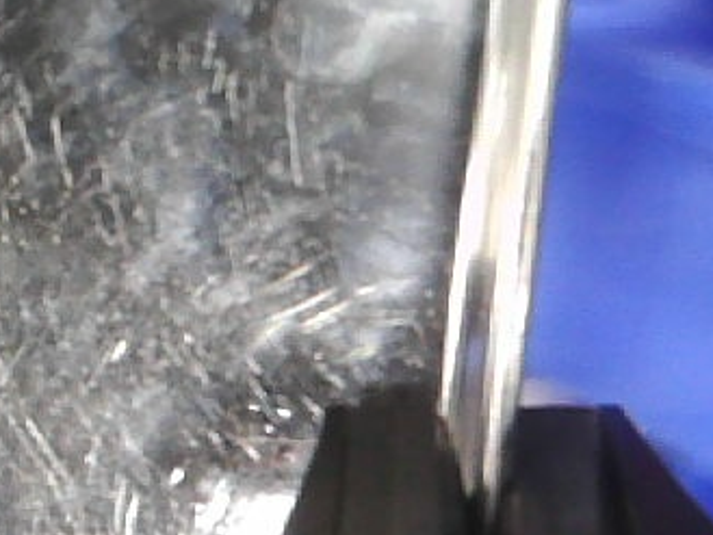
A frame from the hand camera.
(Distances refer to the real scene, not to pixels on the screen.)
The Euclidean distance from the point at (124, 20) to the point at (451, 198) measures 5.5 cm.
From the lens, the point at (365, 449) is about 11.0 cm away.
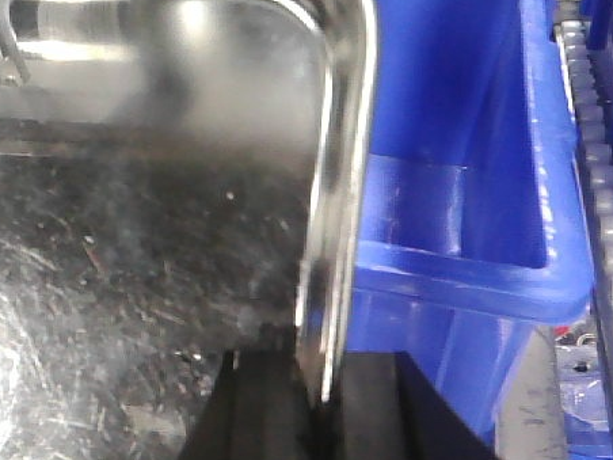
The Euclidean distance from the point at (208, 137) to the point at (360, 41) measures 4.1 cm.
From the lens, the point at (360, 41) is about 14.1 cm away.
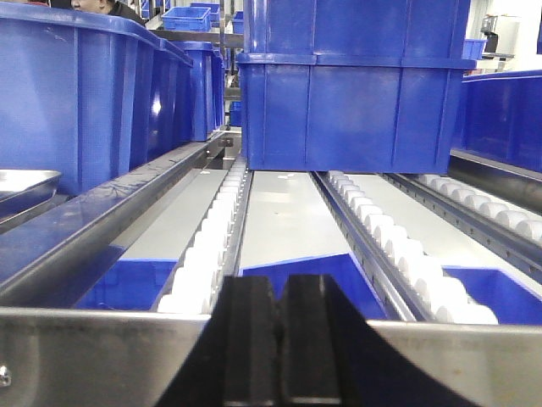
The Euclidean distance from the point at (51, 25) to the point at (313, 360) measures 38.6 cm.
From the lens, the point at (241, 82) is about 66.4 cm away.
